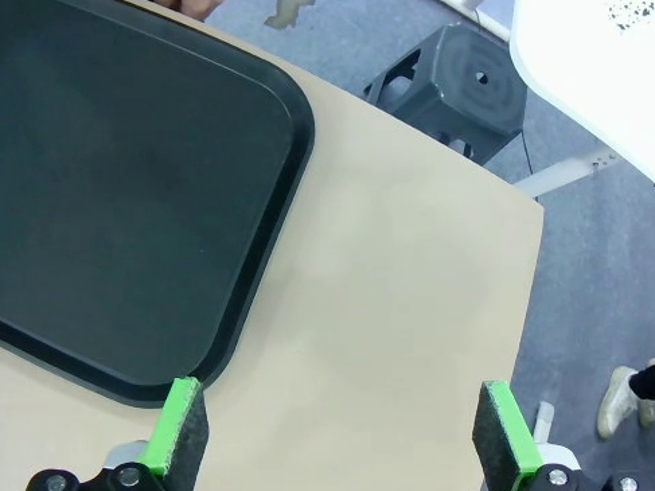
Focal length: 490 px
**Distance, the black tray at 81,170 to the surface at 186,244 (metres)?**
about 0.094 metres

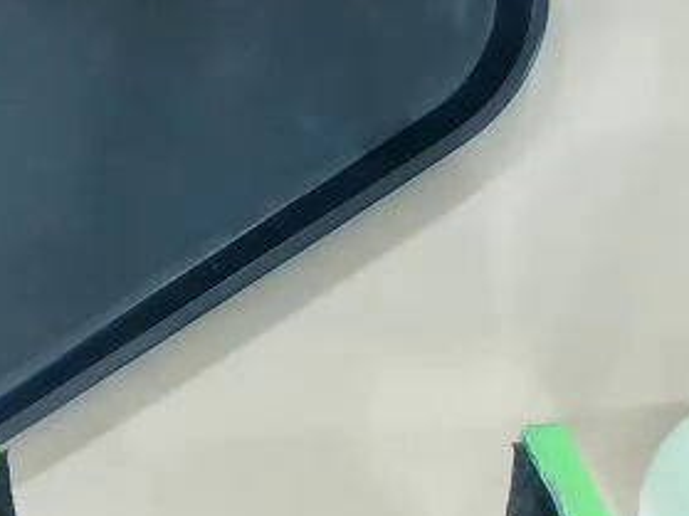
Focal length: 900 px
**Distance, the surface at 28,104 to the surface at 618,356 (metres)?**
about 0.191 metres

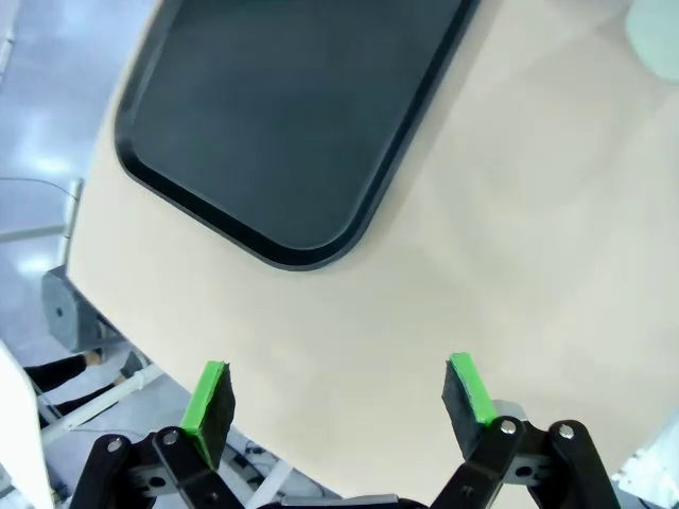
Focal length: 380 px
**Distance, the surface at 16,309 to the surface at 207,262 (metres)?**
about 2.648 metres

